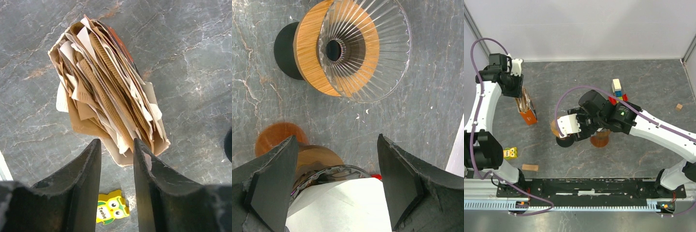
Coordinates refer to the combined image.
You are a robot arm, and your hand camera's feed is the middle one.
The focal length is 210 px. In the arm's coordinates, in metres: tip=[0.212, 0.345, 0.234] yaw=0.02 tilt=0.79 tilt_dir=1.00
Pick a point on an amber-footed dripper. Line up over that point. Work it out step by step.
Amber-footed dripper: pixel (316, 157)
Going straight down, the gripper lands at: (271, 96)
Offset right in the picture ~ 0.019 m
Offset up in the picture ~ -0.055 m
Picture right, in the arm's axes = (cos(yaw), sin(yaw)) = (cos(0.02), sin(0.02)) = (1.000, 0.020)
Picture up, in the arm's axes = (-sin(yaw), cos(yaw)) = (-0.020, 1.000)
Move = offset right * picture right + offset up * picture up = 0.019 * (1.000, 0.020) + (-0.055) * (-0.020, 1.000) = (0.020, -0.055) m
Goal = tip + move = (0.212, 0.345) + (0.020, -0.055) = (0.232, 0.290) m
Distance to move = sqrt(0.020**2 + (-0.055)**2) = 0.059 m
Lined up before moving (within 0.02 m)? 0.059 >= 0.02, so no
